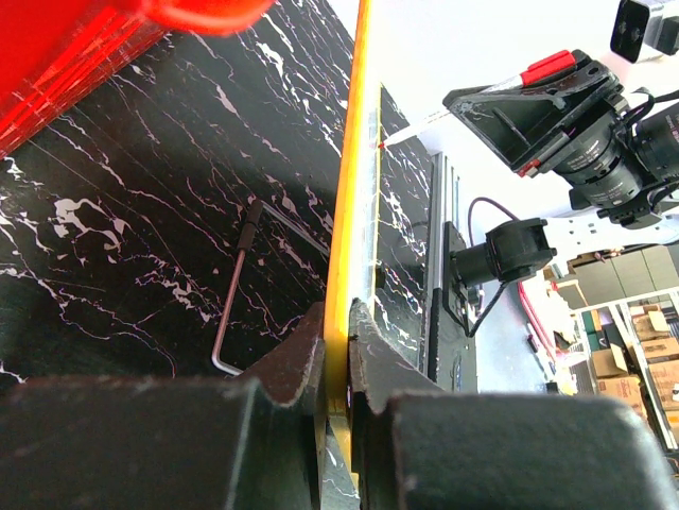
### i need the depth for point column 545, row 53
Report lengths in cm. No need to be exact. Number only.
70

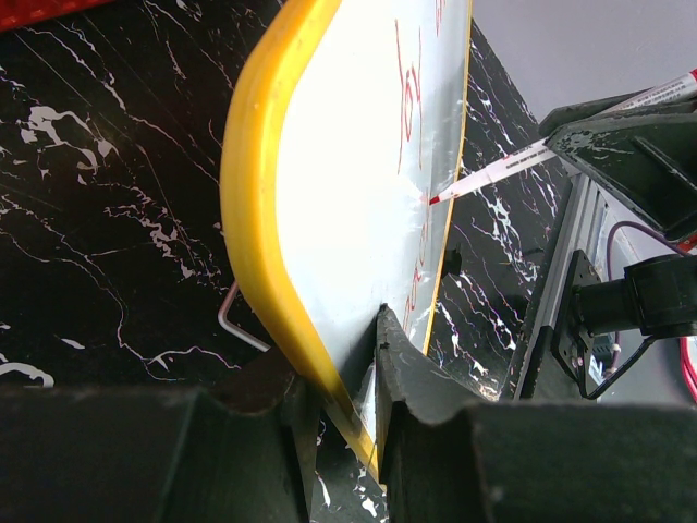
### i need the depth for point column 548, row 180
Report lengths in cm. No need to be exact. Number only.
62

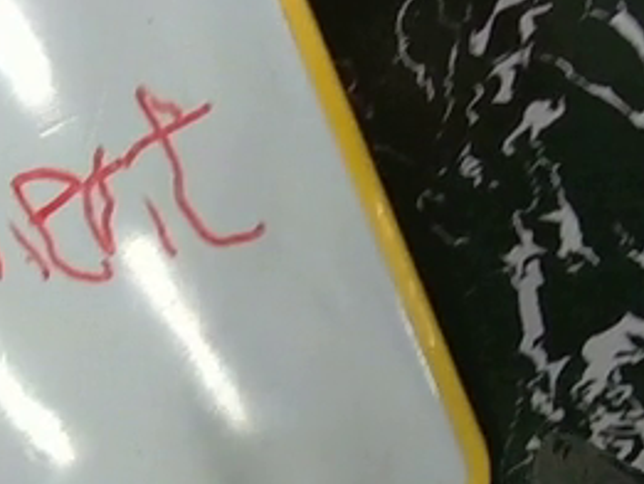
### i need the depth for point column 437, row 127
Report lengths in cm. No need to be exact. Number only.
33

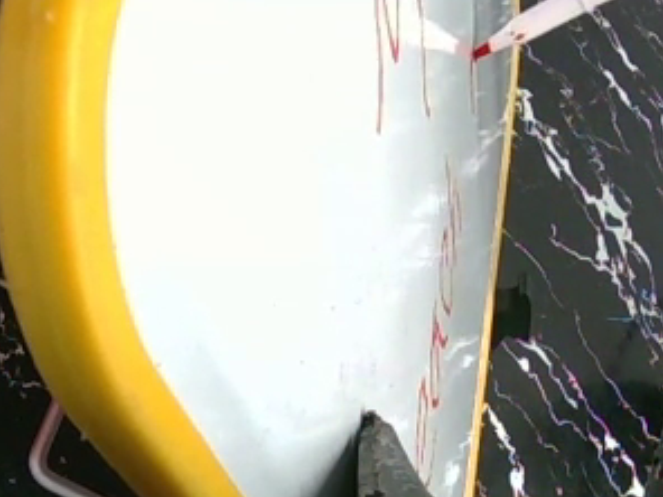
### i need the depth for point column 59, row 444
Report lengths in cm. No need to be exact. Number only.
25

